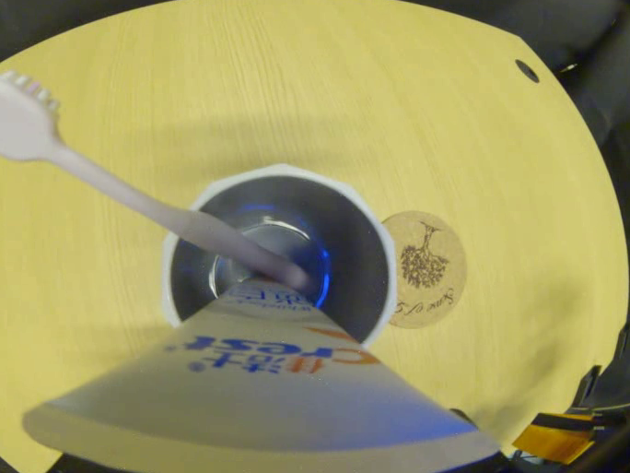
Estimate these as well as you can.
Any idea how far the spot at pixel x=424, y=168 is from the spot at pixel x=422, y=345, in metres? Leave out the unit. 0.155
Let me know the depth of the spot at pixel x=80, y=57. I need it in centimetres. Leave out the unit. 16.6
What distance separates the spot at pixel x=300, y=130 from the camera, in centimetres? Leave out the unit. 20.3
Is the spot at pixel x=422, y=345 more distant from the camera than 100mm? Yes
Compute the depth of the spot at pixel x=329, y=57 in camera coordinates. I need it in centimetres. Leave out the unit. 21.9
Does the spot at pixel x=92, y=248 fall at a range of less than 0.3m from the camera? Yes
